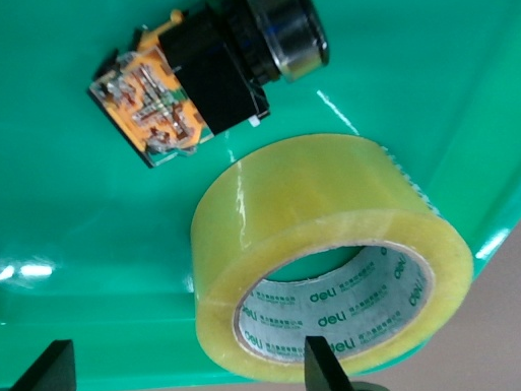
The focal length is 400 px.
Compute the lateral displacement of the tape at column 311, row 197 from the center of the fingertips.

Maybe 0.043 metres right.

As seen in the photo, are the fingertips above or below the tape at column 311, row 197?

In the photo, the fingertips are below the tape at column 311, row 197.

